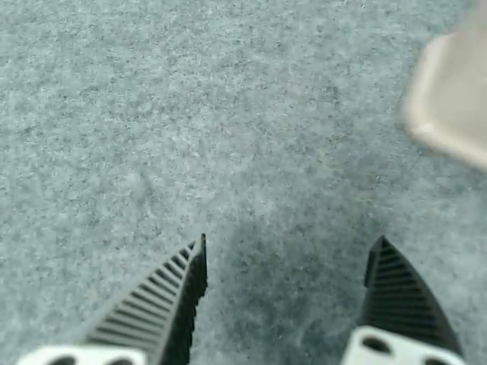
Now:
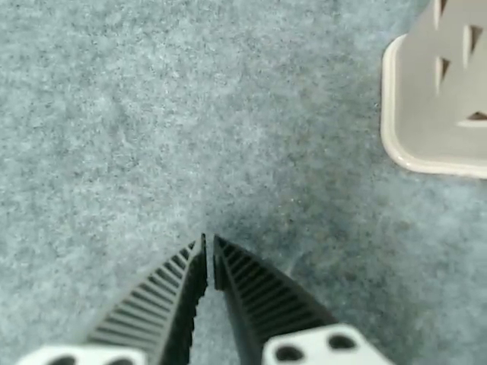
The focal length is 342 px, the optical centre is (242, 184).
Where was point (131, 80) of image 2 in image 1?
[155, 159]
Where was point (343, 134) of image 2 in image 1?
[341, 207]
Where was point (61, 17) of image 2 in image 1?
[97, 105]
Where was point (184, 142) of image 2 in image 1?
[199, 213]
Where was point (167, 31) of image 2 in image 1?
[187, 118]
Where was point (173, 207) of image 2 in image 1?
hidden
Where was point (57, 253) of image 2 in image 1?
[80, 316]
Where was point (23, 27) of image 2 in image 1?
[64, 113]
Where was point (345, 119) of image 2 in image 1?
[342, 193]
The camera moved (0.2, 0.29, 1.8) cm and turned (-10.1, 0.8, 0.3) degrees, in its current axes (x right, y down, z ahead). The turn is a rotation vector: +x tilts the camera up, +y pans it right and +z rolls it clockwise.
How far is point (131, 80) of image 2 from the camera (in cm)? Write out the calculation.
In image 1: (155, 159)
Lens distortion: small
Without the rotation = (155, 159) rotated by (10.1, -0.8, -0.3) degrees = (147, 97)
Disparity in y = 97 - 80 = 17 px
Pixels from centre = 97 - 184 = -87 px
Depth = (focal length × move down - pixels from centre × move ahead) / disparity = (342 × 0.29 - (-87) × 1.8) / 17 = (99.18 - (-156.6)) / 17 = 255.78 / 17 = 15.0 cm
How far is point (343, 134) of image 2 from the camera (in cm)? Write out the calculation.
In image 1: (341, 207)
Lens distortion: small
Without the rotation = (341, 207) rotated by (10.1, -0.8, -0.3) degrees = (336, 146)
Disparity in y = 146 - 134 = 12 px
Pixels from centre = 146 - 184 = -38 px
Depth = (focal length × move down - pixels from centre × move ahead) / disparity = (342 × 0.29 - (-38) × 1.8) / 12 = (99.18 - (-68.4)) / 12 = 167.58 / 12 = 14.0 cm
